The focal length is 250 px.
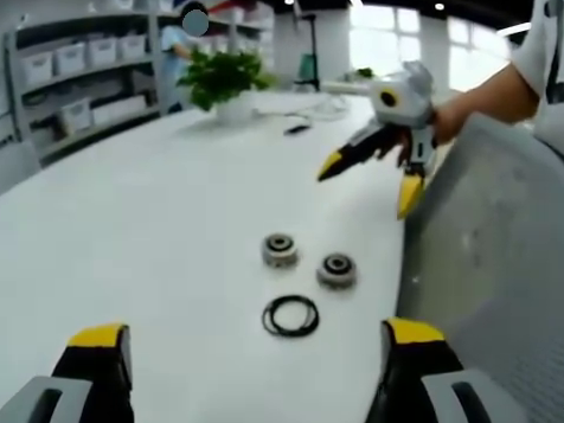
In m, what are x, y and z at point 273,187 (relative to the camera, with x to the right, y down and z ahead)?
(-0.015, -0.041, 0.440)

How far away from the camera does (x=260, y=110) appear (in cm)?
112.8

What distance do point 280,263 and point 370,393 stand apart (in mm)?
167

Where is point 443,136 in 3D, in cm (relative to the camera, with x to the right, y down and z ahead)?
(23.4, -10.3, 29.5)

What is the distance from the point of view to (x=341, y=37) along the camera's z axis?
3893mm

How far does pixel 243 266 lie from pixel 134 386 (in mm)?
175

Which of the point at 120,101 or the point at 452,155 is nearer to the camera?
the point at 452,155

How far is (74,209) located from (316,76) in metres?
2.04

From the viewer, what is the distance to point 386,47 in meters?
3.65

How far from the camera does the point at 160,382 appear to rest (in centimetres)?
15.3

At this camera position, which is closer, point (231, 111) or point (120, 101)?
point (231, 111)

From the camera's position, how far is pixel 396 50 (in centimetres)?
359.1

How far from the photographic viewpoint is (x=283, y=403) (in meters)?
0.15

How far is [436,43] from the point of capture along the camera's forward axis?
316.0 cm

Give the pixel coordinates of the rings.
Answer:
[292,315]

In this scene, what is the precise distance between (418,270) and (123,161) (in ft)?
2.46

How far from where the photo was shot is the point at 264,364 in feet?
0.59

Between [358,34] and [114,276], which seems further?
[358,34]
